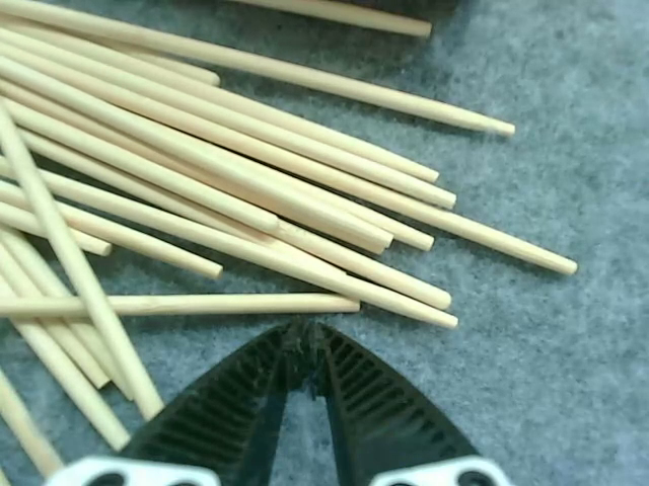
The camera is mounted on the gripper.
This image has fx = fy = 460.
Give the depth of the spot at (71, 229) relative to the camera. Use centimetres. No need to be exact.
13 centimeters
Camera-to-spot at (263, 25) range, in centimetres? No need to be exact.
15 centimeters
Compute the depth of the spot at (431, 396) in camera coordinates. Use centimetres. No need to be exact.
13 centimeters
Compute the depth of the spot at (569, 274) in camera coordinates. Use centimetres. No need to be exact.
14 centimeters
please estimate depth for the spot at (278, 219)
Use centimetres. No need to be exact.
14 centimeters
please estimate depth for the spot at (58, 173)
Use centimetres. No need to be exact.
14 centimeters
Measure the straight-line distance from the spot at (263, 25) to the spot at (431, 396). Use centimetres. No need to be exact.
13 centimeters
